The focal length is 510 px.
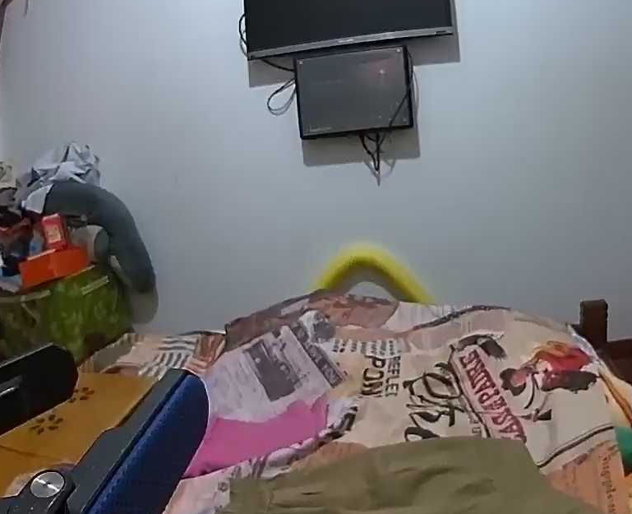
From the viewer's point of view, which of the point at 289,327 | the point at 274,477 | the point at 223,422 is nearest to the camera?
the point at 274,477

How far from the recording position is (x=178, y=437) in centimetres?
10.8

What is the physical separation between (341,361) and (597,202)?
1250 mm

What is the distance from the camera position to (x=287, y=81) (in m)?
1.767

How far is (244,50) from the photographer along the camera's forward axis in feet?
5.806

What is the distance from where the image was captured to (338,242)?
185.7cm

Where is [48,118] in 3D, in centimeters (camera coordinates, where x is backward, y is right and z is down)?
(-202.2, -124.8, -59.6)

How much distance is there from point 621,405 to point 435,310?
483 mm

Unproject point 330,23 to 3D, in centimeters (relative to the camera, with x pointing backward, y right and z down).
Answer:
(-161.3, 2.5, -79.5)

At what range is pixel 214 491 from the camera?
62.2cm

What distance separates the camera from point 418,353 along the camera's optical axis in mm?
902

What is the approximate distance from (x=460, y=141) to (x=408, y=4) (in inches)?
20.25

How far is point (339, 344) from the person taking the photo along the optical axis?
96.5 cm

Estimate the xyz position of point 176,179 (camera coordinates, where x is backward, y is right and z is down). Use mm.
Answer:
(-1939, -558, -295)

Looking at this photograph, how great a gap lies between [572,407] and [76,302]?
65.15 inches

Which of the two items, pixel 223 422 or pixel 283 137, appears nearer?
pixel 223 422

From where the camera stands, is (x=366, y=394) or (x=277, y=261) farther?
(x=277, y=261)

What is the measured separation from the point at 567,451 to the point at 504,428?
0.108m

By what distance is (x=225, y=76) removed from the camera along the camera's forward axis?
181.1 cm

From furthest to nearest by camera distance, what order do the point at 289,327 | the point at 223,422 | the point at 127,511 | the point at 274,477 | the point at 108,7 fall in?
the point at 108,7
the point at 289,327
the point at 223,422
the point at 274,477
the point at 127,511

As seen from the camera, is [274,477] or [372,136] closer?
[274,477]

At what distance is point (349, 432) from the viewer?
66.6 cm

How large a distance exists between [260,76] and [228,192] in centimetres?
45.0
